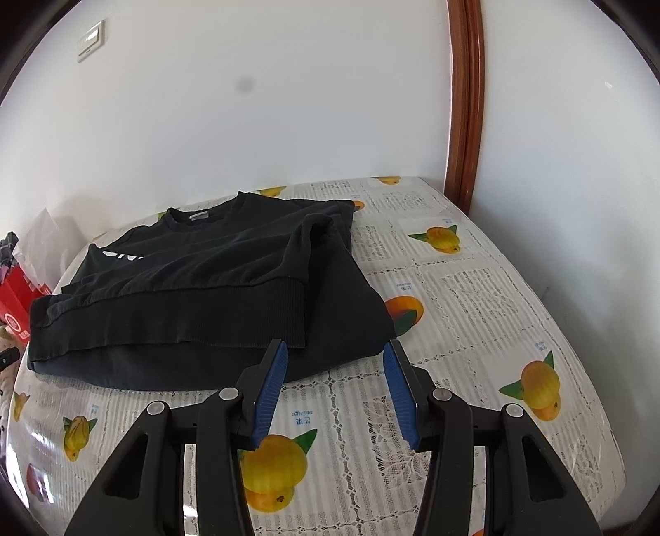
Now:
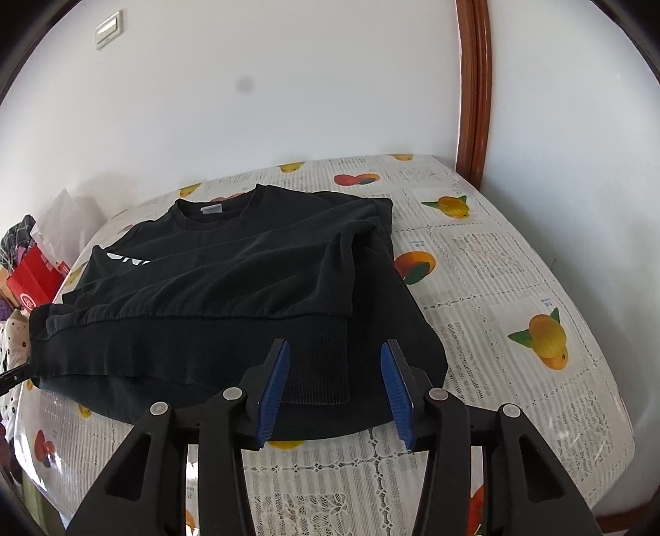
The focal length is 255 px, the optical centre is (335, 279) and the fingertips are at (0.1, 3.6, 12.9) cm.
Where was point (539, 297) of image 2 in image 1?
[533, 340]
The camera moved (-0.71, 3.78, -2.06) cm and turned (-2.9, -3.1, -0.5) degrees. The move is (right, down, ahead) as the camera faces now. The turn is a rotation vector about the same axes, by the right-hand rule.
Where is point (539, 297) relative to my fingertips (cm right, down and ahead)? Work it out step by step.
Same point in image 1: (533, 340)
Lens distortion: too large to triangulate
Depth ~ 21.7 cm
Right of the camera ~ 22.8 cm
Down from the camera ~ 2.0 cm
Offset = (right, down, depth) - fingertips = (22.8, 2.0, 21.7) - (0.1, 3.6, 12.9) = (22.7, -1.6, 8.8) cm
Would the fingertips close on that exact spot? no
